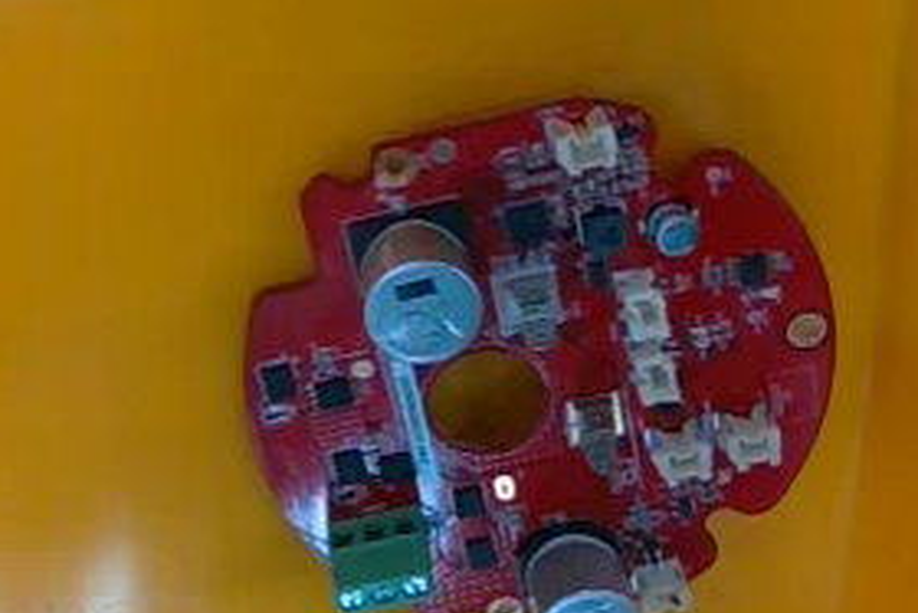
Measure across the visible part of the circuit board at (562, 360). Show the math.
Real size ≈ 9.1 cm
Edges: (246, 369), (833, 354)
Size in pixels = sqrt((833 - 246)^2 + (369 - 354)^2) = 587 px
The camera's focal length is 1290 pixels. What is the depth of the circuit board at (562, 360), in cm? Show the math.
Distance from the camera = focal length * real size / size in pixels = 1290 * 9.1 / 587 = 20.0 cm
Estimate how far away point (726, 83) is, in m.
0.20
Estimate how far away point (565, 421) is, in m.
0.20
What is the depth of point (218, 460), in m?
0.21
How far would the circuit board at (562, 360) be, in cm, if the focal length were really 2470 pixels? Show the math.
Distance from the camera = focal length * real size / size in pixels = 2470 * 9.1 / 587 = 38.3 cm
